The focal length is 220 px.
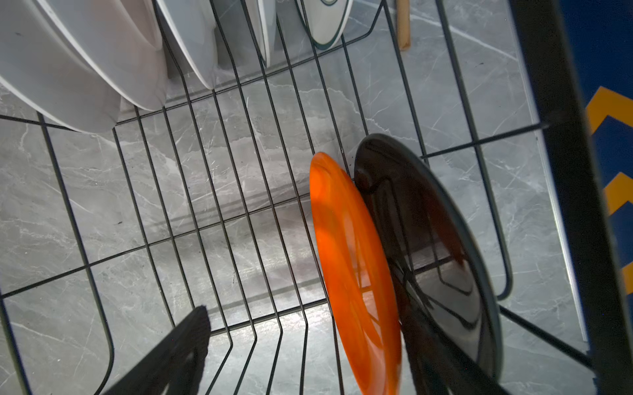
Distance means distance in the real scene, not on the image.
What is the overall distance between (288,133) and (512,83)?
23.3 centimetres

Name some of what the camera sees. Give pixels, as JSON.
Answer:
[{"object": "upright orange plate", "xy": [349, 260]}, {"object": "black plate", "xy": [431, 239]}]

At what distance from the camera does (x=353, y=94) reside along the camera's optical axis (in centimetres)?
22.8

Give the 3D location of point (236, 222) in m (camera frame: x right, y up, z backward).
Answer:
(-0.078, -0.031, -0.239)

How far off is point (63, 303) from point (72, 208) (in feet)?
0.341

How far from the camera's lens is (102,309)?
9.94 inches

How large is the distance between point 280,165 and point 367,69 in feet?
0.422

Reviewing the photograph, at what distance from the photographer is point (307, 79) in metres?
0.229

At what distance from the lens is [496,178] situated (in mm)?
228

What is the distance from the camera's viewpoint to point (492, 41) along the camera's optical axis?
0.737 ft

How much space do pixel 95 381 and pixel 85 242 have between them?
0.153 metres

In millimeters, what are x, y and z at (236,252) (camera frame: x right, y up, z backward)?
(-79, -62, -241)

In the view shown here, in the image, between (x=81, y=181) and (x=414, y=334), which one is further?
(x=81, y=181)

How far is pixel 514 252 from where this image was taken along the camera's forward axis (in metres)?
0.230

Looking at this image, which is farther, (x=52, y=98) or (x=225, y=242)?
(x=225, y=242)

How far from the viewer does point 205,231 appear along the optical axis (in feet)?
0.792

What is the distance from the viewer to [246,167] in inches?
9.27

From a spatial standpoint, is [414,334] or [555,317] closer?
[414,334]
